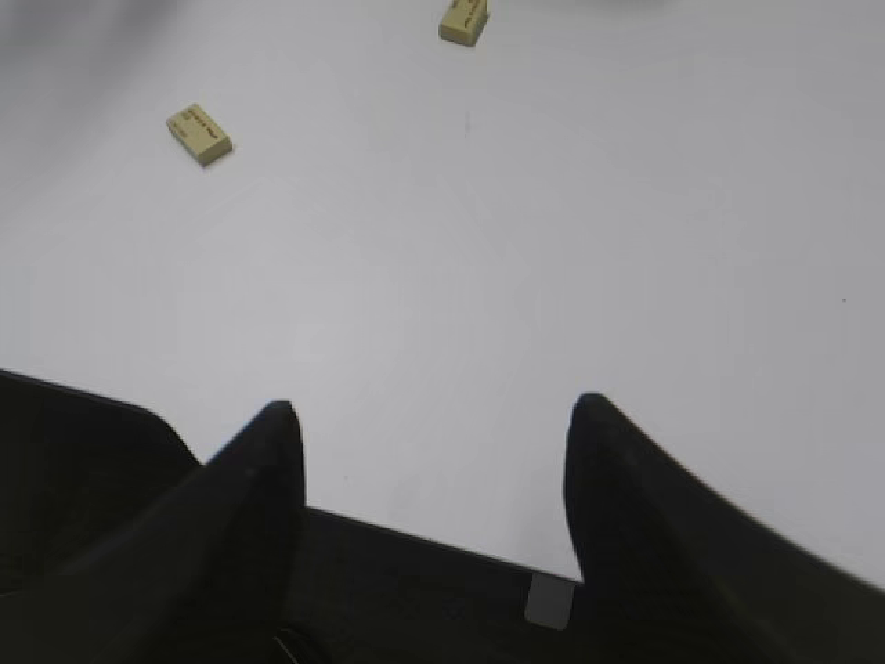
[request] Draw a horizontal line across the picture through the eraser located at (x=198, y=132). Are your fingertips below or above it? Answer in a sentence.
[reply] The fingertips appear below the eraser located at (x=198, y=132) in the picture.
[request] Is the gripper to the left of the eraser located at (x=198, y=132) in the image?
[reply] No.
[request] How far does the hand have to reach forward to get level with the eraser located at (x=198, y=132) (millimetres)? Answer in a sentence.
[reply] The remaining forward travel before the fingers are even with the eraser located at (x=198, y=132) is 289 mm.
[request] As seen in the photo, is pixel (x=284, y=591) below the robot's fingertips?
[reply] Yes.
